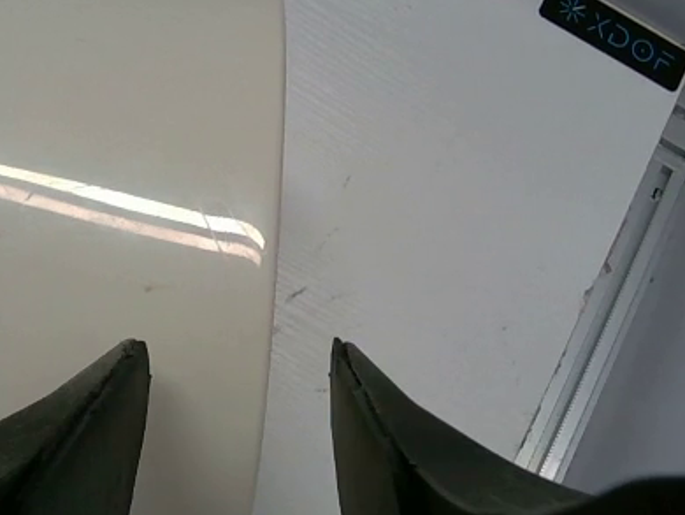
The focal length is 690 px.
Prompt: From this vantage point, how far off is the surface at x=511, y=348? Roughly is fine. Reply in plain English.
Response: The distance between the lens and the surface at x=511, y=348 is 0.44 m.

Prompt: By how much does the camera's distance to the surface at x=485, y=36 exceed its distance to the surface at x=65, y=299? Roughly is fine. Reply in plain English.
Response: From the viewpoint, the surface at x=485, y=36 is farther than the surface at x=65, y=299 by approximately 0.32 m.

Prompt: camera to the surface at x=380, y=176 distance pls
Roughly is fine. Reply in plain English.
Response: In camera coordinates, the surface at x=380, y=176 has a depth of 0.45 m.

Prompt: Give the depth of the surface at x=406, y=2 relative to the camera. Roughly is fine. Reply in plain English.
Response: From the viewpoint of this photo, the surface at x=406, y=2 is 0.47 m away.

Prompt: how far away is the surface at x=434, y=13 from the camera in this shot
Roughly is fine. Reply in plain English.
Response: Seen from the camera, the surface at x=434, y=13 lies at a depth of 0.48 m.

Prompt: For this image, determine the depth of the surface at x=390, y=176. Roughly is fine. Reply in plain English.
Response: Seen from the camera, the surface at x=390, y=176 lies at a depth of 0.45 m.

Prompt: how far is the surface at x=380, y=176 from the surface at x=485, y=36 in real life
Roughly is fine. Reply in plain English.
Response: The distance separating the surface at x=485, y=36 and the surface at x=380, y=176 is roughly 0.13 m.

